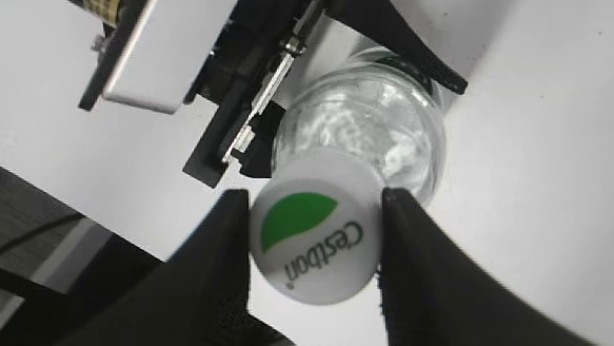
Measured sideways from the fingers, the position of the bottle at (x=363, y=131) is 1.4 cm to the right.
The separation between the fingertips and the white cap at (x=316, y=234) measures 1.4 cm.
The forward offset of the bottle at (x=363, y=131) from the gripper's fingertips along the gripper's pointing direction is 3.3 cm.
As shown by the wrist cam, the gripper reaches the bottle at (x=363, y=131) in aim by moving up.
